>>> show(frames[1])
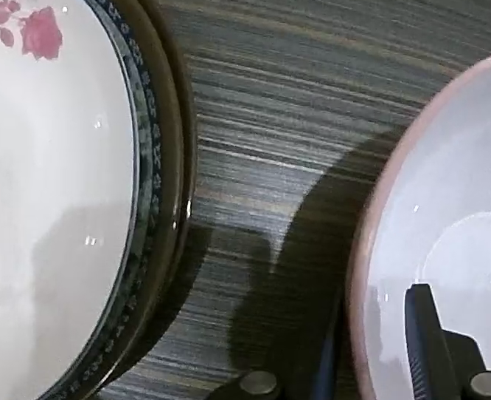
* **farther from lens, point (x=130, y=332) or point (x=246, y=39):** point (x=246, y=39)
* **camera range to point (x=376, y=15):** 18 cm
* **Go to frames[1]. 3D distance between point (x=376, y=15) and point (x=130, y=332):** 16 cm
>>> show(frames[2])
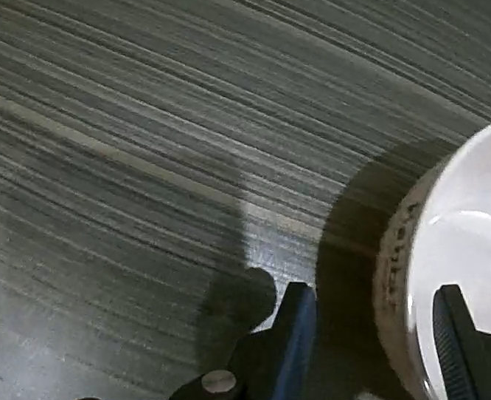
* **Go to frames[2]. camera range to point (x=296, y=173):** 16 cm
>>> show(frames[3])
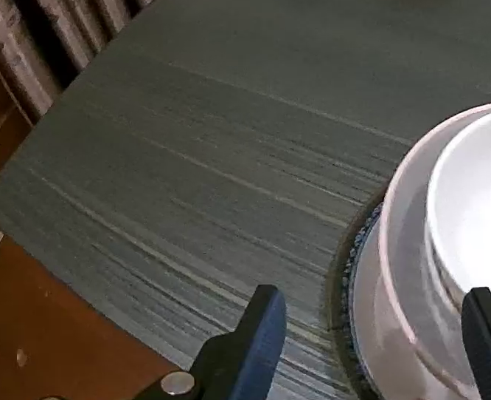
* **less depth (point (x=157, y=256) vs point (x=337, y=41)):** point (x=157, y=256)
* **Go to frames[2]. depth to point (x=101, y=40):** 16 cm
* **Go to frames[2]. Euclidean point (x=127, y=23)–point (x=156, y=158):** 5 cm
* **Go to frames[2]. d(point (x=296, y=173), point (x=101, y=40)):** 9 cm
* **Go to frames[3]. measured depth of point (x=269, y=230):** 29 cm
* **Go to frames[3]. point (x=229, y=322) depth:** 27 cm
